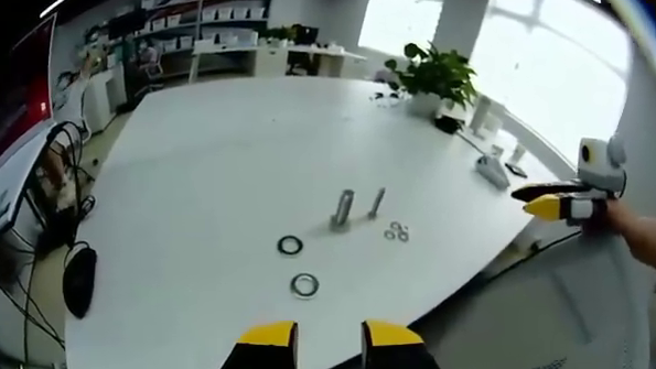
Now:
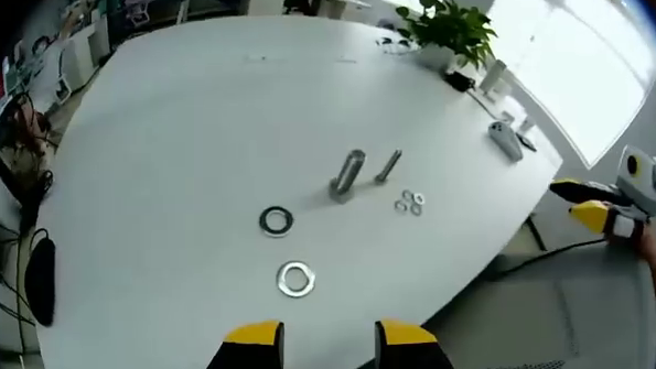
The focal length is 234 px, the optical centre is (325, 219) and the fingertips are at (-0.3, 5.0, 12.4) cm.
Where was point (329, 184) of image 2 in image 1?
[330, 219]
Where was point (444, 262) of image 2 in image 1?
[430, 276]
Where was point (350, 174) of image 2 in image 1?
[344, 209]
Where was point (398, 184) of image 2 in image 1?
[387, 217]
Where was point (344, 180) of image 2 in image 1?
[341, 214]
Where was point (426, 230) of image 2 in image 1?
[412, 253]
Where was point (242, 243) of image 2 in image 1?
[258, 263]
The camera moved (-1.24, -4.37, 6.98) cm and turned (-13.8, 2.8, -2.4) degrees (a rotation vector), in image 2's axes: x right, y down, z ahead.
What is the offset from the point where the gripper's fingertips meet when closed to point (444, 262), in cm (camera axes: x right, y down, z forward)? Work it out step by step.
Same point in image 1: (430, 276)
Lens distortion: large, but it has little effect on this depth
Without the rotation = (430, 276) rotated by (13.8, -2.8, 2.4) degrees = (412, 222)
Disparity in y = 222 - 262 = -40 px
Pixels from centre = 222 - 219 = 3 px
Depth = (focal length * move down - pixels from centre * move ahead) / disparity = (234 * (-4.37) - 3 * 6.98) / (-40) = (-1022.58 - 20.94) / (-40) = -1043.52 / (-40) = 26.1 cm
Right of the camera ~ 14.9 cm
Down from the camera ~ 5.4 cm
Offset = (right, down, depth) - fingertips = (14.9, 5.4, 26.1) - (-0.3, 5.0, 12.4) = (15.2, 0.4, 13.7) cm
If I closed now, would that point be between the fingertips? no
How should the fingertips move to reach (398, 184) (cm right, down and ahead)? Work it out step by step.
Same point in image 1: (387, 217)
Lens distortion: too large to triangulate
Estimated depth ~ 31.4 cm
Right of the camera ~ 10.2 cm
Down from the camera ~ -4.9 cm
Offset = (right, down, depth) - fingertips = (10.2, -4.9, 31.4) - (-0.3, 5.0, 12.4) = (10.5, -9.9, 19.0) cm
If I closed now, would that point be between the fingertips? no
